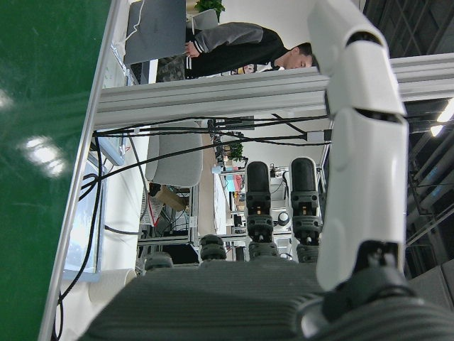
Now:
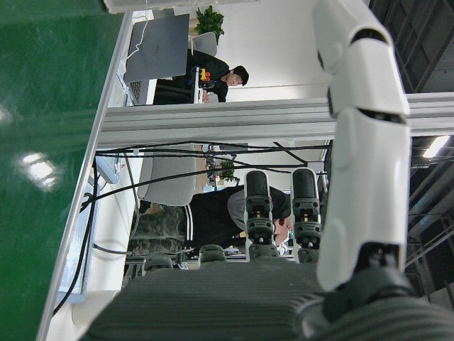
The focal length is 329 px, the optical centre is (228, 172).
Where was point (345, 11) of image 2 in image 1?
moved
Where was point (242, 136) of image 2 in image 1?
[242, 109]
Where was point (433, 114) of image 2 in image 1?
[433, 76]
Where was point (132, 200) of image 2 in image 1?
[140, 182]
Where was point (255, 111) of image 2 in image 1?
[252, 84]
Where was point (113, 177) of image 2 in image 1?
[119, 159]
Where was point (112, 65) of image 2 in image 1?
[105, 43]
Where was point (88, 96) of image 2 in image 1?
[81, 75]
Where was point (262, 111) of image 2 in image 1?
[259, 83]
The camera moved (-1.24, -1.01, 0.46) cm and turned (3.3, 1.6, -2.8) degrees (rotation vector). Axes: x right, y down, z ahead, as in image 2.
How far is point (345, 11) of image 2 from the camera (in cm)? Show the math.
In image 1: it moved, so can't triangulate
Estimated depth ~ 8.8 cm
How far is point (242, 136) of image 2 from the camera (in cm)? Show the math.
In image 1: (242, 109)
Lens distortion: small
With the camera's turn undone = (242, 109) rotated by (-3.3, -1.6, 2.8) degrees = (235, 129)
Parallax in x = 235 - 242 = -7 px, too small to triangulate
Estimated depth ~ 46.9 cm
